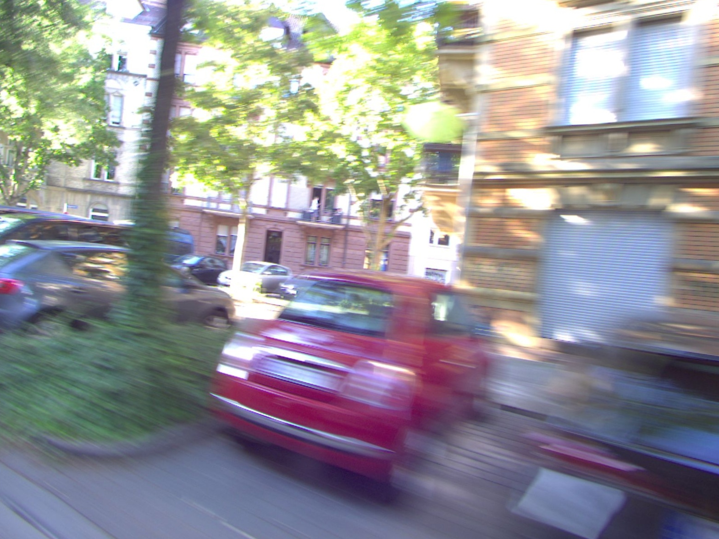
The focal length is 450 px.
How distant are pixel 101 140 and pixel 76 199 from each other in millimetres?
7281

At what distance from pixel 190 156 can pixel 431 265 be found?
22.1 metres

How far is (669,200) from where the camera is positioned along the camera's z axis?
8.19 m

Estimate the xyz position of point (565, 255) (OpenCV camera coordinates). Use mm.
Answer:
(4093, -263, 9129)

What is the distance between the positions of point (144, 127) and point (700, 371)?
4.63m

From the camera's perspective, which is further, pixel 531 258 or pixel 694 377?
pixel 531 258

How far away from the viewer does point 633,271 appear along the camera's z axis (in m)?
8.57

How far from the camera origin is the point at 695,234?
7.99m

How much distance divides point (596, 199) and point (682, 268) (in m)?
1.83

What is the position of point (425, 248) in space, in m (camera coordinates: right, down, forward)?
(4.75, -1.46, 33.08)

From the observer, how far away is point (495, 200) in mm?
9682

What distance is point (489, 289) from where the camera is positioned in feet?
31.4

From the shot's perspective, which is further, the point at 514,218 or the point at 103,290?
the point at 514,218

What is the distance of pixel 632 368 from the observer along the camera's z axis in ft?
6.28

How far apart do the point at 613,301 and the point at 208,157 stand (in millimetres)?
10508

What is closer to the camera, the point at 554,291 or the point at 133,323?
the point at 133,323

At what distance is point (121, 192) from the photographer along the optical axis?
30969mm

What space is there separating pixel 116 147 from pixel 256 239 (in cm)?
1010

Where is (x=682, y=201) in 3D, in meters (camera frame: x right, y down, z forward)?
(5.65, -1.13, 8.12)

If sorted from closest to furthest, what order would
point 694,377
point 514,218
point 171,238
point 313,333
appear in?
point 694,377
point 313,333
point 171,238
point 514,218

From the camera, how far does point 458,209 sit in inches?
446

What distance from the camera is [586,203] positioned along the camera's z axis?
876 cm

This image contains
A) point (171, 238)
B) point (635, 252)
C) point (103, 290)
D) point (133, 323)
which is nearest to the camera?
point (133, 323)
